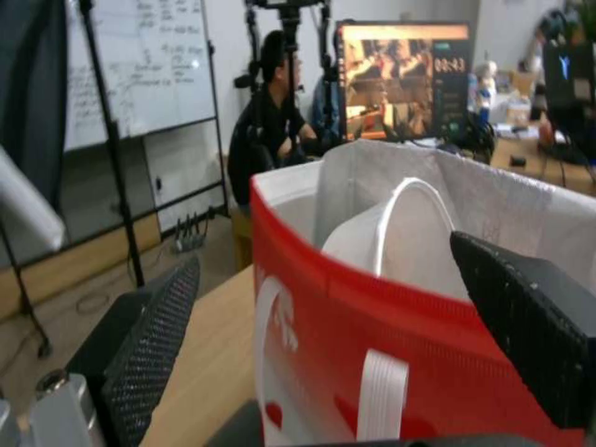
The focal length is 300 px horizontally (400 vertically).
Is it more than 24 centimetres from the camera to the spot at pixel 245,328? yep
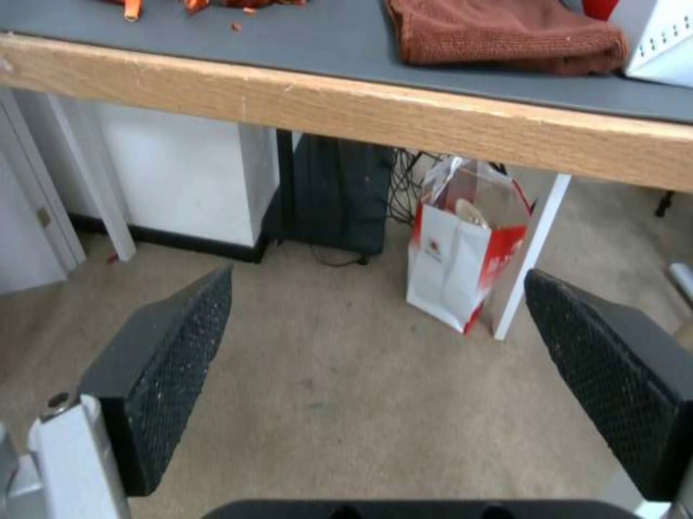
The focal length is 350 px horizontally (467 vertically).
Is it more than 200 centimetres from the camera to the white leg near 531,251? nope
